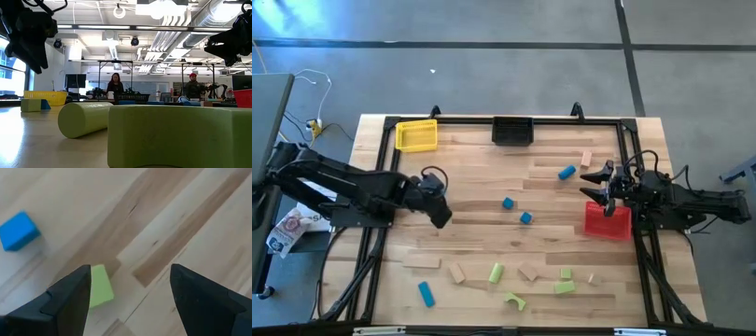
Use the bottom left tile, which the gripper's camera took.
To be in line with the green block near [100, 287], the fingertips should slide 0.024 m left.
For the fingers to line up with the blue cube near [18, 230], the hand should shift 0.093 m left.
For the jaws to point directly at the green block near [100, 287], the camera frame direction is down.
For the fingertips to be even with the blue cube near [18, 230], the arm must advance 0.069 m.
